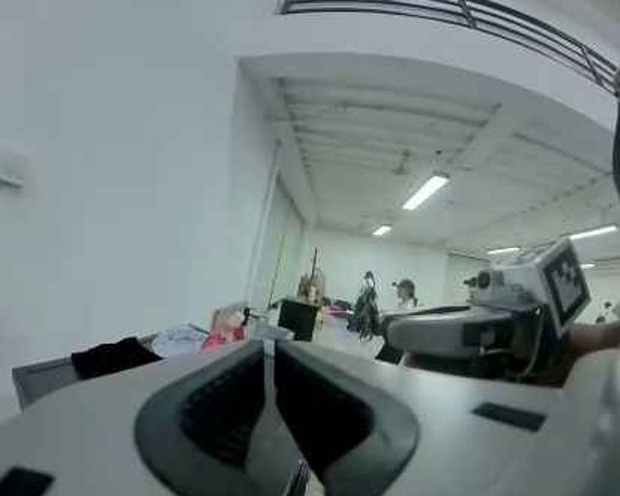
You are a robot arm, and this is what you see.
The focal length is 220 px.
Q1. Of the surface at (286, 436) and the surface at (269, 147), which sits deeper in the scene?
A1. The surface at (269, 147) lies farther out.

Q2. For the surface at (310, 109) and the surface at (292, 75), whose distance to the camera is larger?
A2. The surface at (310, 109) is more distant.

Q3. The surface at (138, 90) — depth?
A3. Roughly 0.55 metres from the viewpoint.

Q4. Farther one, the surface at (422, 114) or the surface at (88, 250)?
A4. The surface at (422, 114) is deeper.

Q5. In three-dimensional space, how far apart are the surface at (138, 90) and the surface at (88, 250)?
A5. The distance is about 0.61 metres.

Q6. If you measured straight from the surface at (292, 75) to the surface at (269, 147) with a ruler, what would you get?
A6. ~0.88 metres

